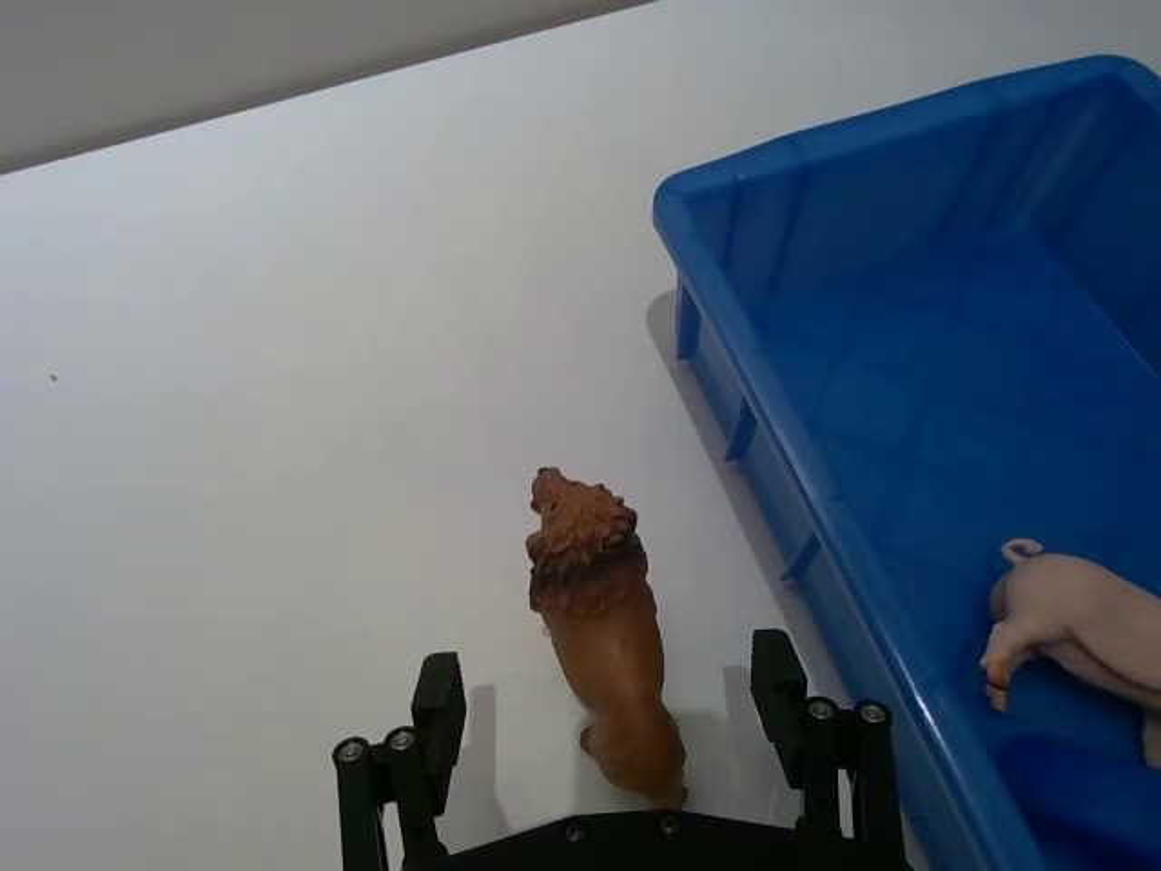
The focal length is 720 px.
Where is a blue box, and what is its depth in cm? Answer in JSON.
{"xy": [920, 289], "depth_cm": 27.9}
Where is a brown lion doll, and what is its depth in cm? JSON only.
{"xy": [590, 594], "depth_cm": 16.7}
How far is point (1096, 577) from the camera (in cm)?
19.7
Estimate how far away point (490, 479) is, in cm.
25.6
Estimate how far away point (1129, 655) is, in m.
0.190
